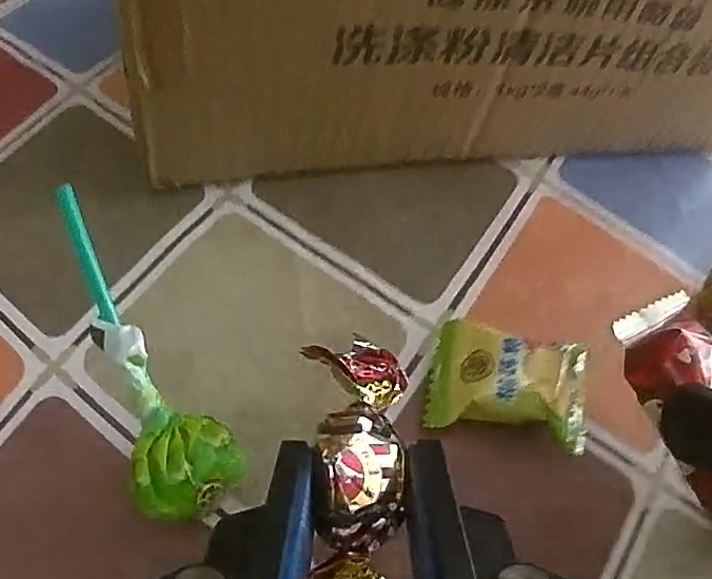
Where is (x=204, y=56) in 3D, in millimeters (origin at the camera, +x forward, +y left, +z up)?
(146, 36, 56)

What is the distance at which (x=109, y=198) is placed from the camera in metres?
0.187

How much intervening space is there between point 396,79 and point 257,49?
40mm

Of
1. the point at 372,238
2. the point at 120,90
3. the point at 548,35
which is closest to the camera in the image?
the point at 548,35

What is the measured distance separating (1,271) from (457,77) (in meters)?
0.142

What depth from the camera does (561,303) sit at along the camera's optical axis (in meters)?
0.188

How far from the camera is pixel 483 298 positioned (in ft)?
0.607

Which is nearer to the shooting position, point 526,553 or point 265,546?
point 265,546

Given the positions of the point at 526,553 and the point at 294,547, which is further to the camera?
the point at 526,553

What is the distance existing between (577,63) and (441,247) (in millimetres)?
69

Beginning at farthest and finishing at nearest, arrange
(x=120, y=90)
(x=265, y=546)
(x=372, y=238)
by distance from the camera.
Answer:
(x=120, y=90) > (x=372, y=238) > (x=265, y=546)

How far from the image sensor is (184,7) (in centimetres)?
13.1

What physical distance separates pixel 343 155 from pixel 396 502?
112 mm

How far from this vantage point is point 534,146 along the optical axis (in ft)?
0.687

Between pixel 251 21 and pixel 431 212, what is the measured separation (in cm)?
8.5

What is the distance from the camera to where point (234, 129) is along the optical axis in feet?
0.563

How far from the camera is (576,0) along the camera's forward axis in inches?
5.99

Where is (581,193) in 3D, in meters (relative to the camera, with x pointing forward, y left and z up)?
(0.213, -0.078, 0.033)

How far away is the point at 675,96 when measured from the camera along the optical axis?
7.76 inches

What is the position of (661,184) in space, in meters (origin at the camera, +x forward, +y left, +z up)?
(0.224, -0.115, 0.040)

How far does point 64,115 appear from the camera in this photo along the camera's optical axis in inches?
8.02

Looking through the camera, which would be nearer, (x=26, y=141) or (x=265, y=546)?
(x=265, y=546)
